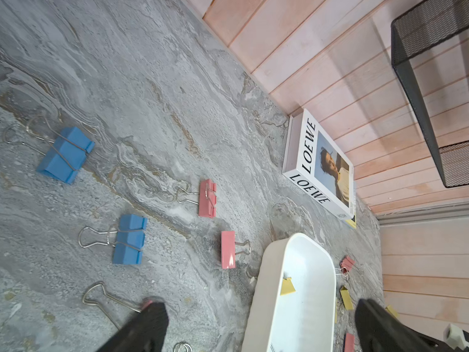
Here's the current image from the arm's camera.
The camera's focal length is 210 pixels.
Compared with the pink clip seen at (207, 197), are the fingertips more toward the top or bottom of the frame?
bottom
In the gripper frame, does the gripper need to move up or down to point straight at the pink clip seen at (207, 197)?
down
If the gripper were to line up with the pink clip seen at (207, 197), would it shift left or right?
left
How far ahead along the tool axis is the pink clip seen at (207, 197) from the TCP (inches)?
7.7
